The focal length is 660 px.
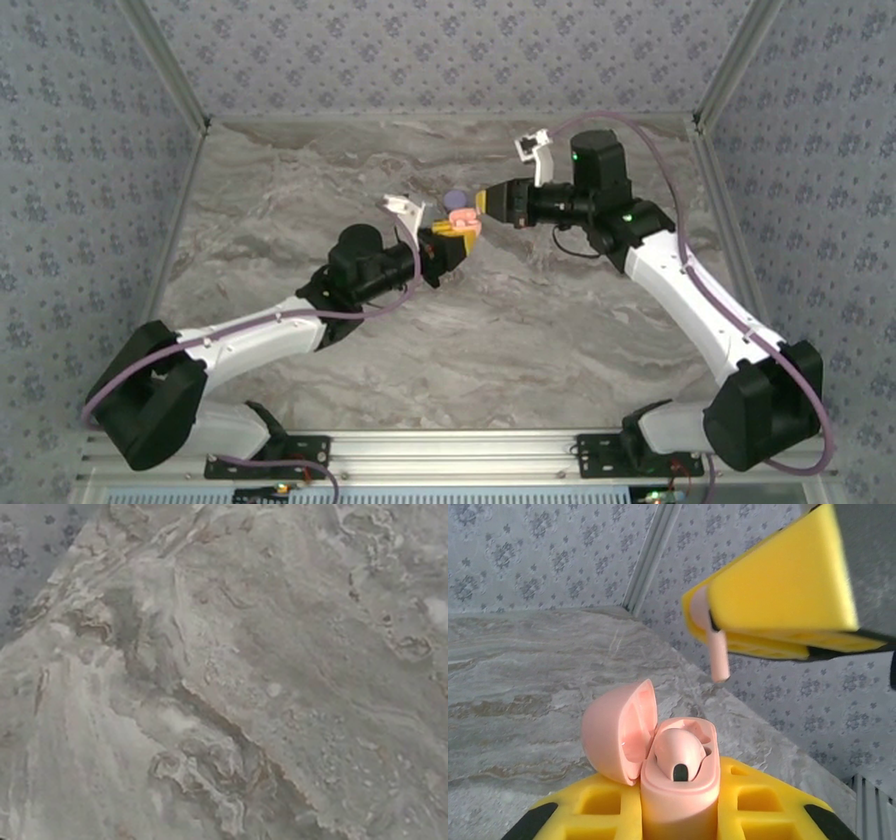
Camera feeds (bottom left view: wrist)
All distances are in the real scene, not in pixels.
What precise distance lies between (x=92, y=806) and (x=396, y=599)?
26.8 centimetres

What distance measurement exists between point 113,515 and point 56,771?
0.965ft

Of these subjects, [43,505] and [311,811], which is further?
[43,505]

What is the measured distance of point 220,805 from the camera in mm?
446

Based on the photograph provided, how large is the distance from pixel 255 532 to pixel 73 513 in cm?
30.9

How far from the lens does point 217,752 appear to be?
469 millimetres

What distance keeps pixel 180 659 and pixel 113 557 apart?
7.27 inches

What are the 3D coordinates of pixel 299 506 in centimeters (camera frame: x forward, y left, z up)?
(54.2, -5.7, 13.0)

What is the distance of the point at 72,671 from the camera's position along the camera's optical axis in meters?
0.61

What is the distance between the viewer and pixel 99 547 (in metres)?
0.69

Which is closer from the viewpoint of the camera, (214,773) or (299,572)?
(214,773)

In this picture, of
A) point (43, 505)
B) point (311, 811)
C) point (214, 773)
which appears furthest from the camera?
point (43, 505)

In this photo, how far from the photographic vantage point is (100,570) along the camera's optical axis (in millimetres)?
666

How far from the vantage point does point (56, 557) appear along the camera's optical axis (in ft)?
2.56

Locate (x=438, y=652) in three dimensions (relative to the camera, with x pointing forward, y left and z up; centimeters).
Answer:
(41.4, -12.2, 1.1)

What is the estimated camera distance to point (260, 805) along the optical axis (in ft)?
1.41

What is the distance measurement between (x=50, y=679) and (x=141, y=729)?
152mm

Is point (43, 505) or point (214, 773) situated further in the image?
point (43, 505)

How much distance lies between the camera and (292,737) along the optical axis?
0.44 meters

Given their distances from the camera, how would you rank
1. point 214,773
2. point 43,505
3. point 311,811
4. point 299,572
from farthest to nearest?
point 43,505 → point 299,572 → point 214,773 → point 311,811

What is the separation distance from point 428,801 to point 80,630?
0.38 meters

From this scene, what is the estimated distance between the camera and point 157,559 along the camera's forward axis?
2.027ft

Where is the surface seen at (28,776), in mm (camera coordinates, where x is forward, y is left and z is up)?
(577, 177, -94)
